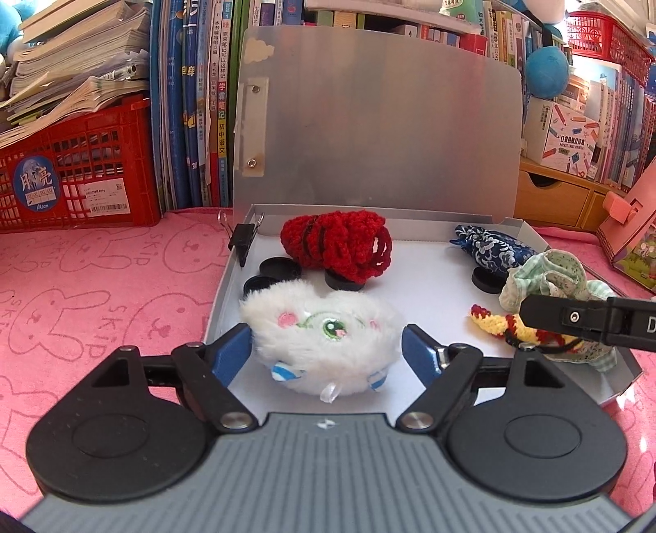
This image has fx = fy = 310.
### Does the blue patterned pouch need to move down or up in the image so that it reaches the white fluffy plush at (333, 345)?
down

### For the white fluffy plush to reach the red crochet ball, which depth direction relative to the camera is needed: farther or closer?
farther

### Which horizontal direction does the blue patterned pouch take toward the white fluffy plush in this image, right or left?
left

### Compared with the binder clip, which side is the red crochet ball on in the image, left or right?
right

